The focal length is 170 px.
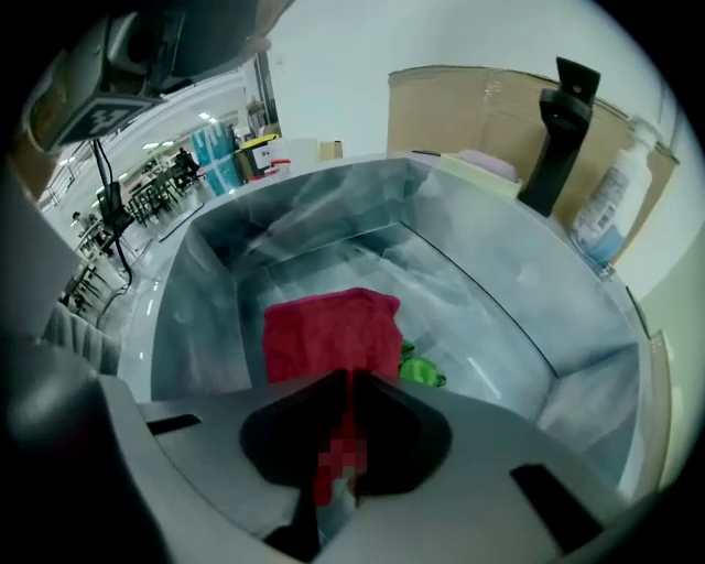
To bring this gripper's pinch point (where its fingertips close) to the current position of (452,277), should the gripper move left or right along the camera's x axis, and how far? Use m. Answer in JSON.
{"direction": "right", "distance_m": 0.166}

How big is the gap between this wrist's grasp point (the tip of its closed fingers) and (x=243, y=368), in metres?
0.130

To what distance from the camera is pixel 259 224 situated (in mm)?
205

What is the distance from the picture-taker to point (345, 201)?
0.249 meters

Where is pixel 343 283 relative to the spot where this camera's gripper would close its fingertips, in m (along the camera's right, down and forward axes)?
(-0.008, -0.055, 0.133)

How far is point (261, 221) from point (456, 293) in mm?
300

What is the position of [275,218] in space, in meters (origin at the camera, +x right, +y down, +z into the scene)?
(-0.109, -0.093, 0.212)

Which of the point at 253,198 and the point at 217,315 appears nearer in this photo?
the point at 217,315

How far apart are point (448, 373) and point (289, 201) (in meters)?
0.294

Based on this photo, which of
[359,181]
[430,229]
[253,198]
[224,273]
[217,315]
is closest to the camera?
[217,315]

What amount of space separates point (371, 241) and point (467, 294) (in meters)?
0.185

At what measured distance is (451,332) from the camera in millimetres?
191

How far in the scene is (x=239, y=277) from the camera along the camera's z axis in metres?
0.240

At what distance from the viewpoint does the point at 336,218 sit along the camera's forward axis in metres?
0.265

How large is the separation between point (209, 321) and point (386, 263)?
9.65 inches

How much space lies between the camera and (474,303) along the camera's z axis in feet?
0.702

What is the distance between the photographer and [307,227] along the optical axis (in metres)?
0.249

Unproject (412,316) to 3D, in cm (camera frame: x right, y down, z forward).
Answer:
(7.6, 4.1, 20.6)

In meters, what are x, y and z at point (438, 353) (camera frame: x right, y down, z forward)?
(0.101, 0.081, 0.176)

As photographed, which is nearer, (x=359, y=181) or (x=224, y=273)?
(x=224, y=273)

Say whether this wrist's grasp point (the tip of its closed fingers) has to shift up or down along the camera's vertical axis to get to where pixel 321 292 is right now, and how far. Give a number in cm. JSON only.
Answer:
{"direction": "up", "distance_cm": 4.2}

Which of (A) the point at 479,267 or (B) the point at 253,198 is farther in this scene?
(A) the point at 479,267

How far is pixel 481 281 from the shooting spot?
0.729 ft

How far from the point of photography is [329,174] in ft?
0.677

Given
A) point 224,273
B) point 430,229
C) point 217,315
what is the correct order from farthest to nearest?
1. point 430,229
2. point 224,273
3. point 217,315

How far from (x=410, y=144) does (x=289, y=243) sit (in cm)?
41.6

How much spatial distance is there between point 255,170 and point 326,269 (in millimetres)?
1928
